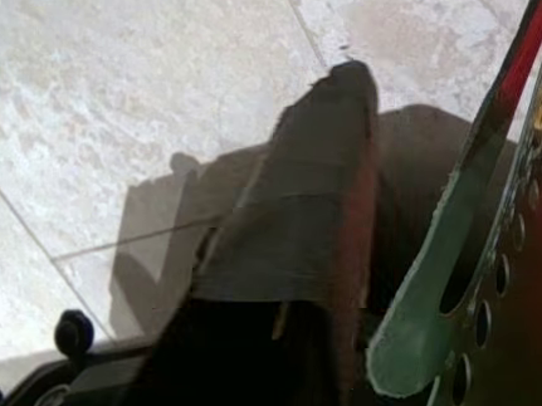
which is nearer, point (x=94, y=216) or point (x=190, y=3)
Return JSON. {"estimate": "point (x=190, y=3)"}
Tell me how far it is between point (x=6, y=25) and point (x=106, y=28). Give it in cm. Roughly is fine. Return JSON. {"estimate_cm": 9}
Checking: how far is point (x=435, y=8) from my camera right now? Give it in cm. Roughly is fine. Return JSON. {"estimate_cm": 53}
What distance is point (x=52, y=279) from the camera at? Give it in cm. Roughly is fine. Return JSON. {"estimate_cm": 84}
the depth at point (x=6, y=25)? Give it in cm. Roughly is fine. Return JSON. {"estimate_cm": 68}
Kindly provide the distance between point (x=213, y=200) and point (x=435, y=8). Give it in cm. Roughly is fine. Return JSON. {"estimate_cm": 27}
